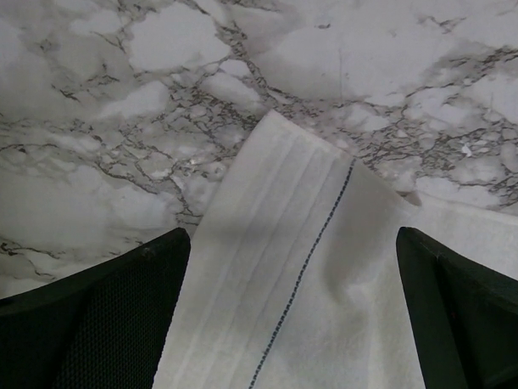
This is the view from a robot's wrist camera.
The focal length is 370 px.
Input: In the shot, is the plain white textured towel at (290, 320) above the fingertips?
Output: No.
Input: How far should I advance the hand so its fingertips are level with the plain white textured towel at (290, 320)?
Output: I'd say 0.6 cm.
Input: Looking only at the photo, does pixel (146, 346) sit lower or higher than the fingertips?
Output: Pixel (146, 346) is lower in the photo.
